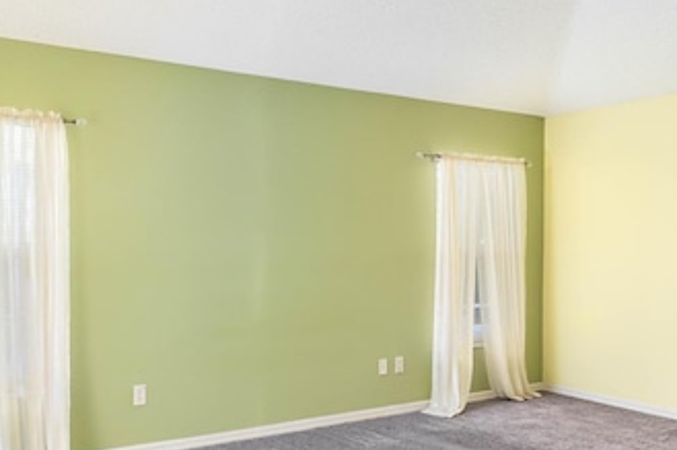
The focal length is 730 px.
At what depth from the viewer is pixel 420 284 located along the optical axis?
221 inches

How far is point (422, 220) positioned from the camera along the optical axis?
563 cm

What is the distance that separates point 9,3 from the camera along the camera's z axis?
3.72 m

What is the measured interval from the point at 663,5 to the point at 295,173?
7.99ft

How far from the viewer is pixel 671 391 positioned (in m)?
5.43

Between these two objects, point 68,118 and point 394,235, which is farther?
point 394,235

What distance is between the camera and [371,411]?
17.4 ft

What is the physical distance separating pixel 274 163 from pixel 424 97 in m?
1.41

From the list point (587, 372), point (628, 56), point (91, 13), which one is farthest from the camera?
point (587, 372)

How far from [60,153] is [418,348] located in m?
2.99

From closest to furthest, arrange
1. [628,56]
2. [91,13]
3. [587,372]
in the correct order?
[91,13] < [628,56] < [587,372]

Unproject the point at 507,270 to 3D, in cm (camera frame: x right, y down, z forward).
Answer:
(135, 37, 596)

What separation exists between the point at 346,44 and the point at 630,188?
8.47ft

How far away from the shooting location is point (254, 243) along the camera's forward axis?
480cm

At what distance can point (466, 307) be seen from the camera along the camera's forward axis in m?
5.74

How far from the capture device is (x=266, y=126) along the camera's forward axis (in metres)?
4.88

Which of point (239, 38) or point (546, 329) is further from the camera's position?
point (546, 329)

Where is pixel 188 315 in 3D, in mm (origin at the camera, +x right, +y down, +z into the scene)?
(-937, 567, 4508)

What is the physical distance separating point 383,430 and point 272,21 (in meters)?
2.75

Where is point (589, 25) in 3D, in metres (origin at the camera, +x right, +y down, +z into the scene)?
(1.59, -1.26, 4.80)

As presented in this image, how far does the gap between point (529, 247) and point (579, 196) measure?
582 millimetres

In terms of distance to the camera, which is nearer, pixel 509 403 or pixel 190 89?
pixel 190 89

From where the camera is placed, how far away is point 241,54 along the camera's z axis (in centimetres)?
456
